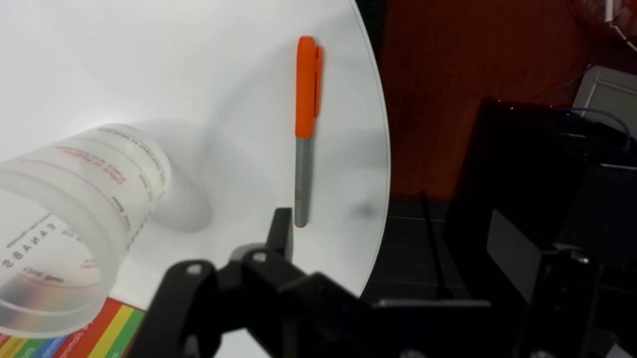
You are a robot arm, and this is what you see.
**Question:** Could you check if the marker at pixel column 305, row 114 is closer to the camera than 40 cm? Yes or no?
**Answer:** Yes

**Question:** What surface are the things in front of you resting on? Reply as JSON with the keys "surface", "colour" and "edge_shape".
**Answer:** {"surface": "table", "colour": "white", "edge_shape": "curved"}

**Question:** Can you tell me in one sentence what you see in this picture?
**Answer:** A marker with an orange cap and a grey body lies near the curved edge of a white table, beside a translucent plastic cup with printed text and a rainbow-striped item, with a black gripper at the bottom of the view.

